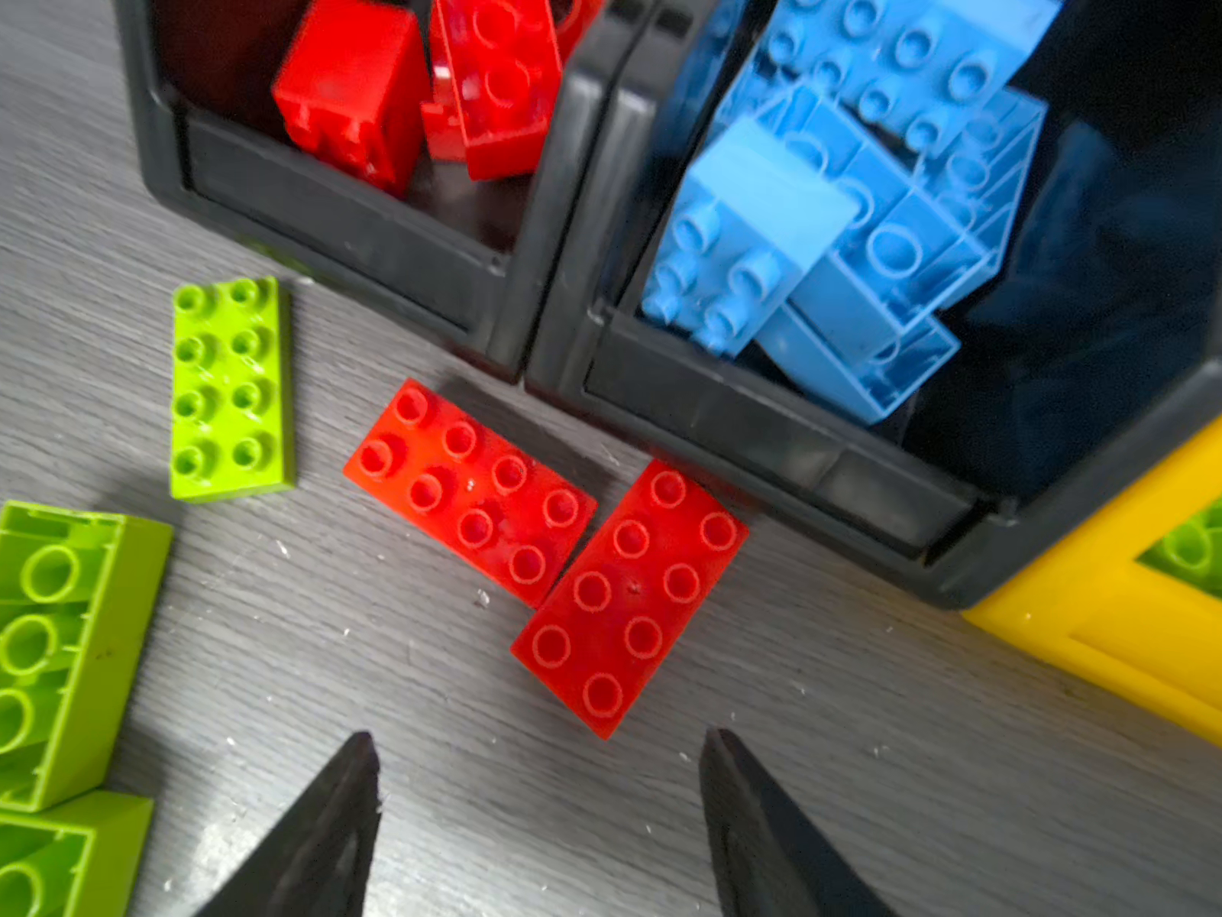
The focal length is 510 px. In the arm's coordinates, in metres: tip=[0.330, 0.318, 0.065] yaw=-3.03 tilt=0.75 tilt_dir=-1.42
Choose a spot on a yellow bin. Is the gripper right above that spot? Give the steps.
Yellow bin: pixel (1113, 635)
Spot straight below the gripper: (549, 709)
Gap right in the image ~ 0.125 m
Gap up in the image ~ 0.019 m
Image right, in the arm's axes = (cos(yaw), sin(yaw)) = (cos(-3.03), sin(-3.03)) = (-0.994, -0.111)
Image up, in the arm's axes = (-sin(yaw), cos(yaw)) = (0.111, -0.994)
Move = gap right * image right + gap up * image up = 0.125 * (-0.994, -0.111) + 0.019 * (0.111, -0.994) = (-0.122, -0.033) m
New position = tip + move = (0.330, 0.318) + (-0.122, -0.033) = (0.208, 0.285) m
Distance to move = sqrt((-0.122)**2 + (-0.033)**2) = 0.126 m
Lined up (within 0.02 m)? 0.126 >= 0.02, so no
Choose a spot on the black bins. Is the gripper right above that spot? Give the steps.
Black bins: pixel (360, 230)
Spot straight below the gripper: (549, 709)
Gap right in the image ~ -0.048 m
Gap up in the image ~ 0.112 m
Image right, in the arm's axes = (cos(yaw), sin(yaw)) = (cos(-3.03), sin(-3.03)) = (-0.994, -0.111)
Image up, in the arm's axes = (-sin(yaw), cos(yaw)) = (0.111, -0.994)
Move = gap right * image right + gap up * image up = -0.048 * (-0.994, -0.111) + 0.112 * (0.111, -0.994) = (0.060, -0.106) m
New position = tip + move = (0.330, 0.318) + (0.060, -0.106) = (0.390, 0.212) m
Distance to move = sqrt(0.060**2 + (-0.106)**2) = 0.122 m
Lined up (within 0.02 m)? 0.122 >= 0.02, so no
